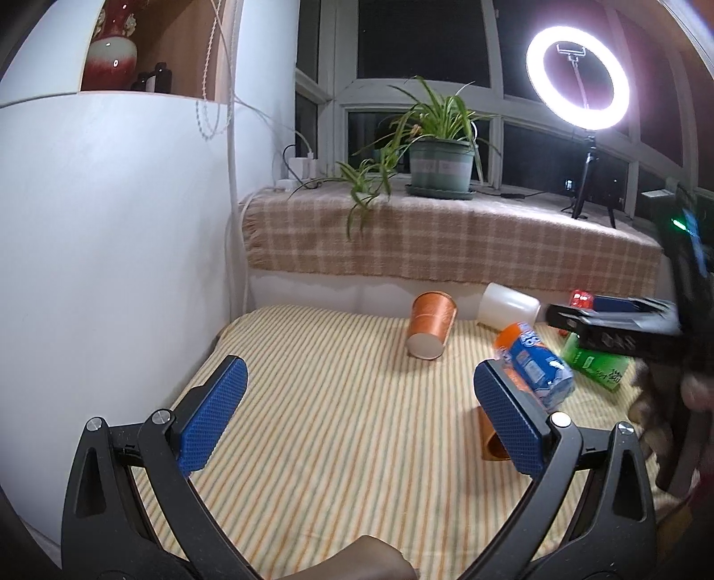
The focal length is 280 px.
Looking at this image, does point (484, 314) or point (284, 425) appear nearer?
point (284, 425)

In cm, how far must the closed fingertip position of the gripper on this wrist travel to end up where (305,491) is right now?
17.2

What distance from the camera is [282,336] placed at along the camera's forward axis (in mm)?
422

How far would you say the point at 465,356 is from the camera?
371 mm

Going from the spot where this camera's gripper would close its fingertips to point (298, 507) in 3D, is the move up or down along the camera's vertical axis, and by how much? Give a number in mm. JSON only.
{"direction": "down", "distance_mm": 161}

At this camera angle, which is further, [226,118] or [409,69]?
[409,69]

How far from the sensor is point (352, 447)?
0.793 ft

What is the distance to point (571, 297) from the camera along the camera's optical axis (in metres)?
0.37

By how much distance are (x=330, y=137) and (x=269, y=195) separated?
699 mm

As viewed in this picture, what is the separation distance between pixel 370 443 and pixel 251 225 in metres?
0.41

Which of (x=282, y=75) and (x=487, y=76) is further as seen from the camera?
(x=487, y=76)

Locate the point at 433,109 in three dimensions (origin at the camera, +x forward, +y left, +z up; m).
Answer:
(0.451, -0.148, 0.342)

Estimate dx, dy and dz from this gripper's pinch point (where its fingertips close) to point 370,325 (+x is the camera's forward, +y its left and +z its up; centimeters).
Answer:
(32.1, -2.1, -3.7)

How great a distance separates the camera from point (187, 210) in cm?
35.5

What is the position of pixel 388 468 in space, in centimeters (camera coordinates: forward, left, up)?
(21.7, -3.0, -17.7)

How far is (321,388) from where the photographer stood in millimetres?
321

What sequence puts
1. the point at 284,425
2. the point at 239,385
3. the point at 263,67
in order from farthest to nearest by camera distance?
1. the point at 263,67
2. the point at 284,425
3. the point at 239,385

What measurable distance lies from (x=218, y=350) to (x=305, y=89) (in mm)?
839

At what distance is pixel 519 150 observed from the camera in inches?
37.67

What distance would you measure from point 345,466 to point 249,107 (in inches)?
24.00

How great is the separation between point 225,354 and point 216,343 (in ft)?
0.33

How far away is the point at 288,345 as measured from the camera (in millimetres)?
400

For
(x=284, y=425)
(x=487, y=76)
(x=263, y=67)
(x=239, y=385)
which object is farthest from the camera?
(x=487, y=76)

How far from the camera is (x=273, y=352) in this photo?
38.1 centimetres

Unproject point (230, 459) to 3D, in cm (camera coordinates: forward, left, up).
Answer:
(21.4, 12.8, -17.9)

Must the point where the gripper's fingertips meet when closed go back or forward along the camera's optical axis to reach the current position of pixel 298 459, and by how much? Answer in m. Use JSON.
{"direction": "forward", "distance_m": 0.095}

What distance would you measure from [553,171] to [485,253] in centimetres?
99.3
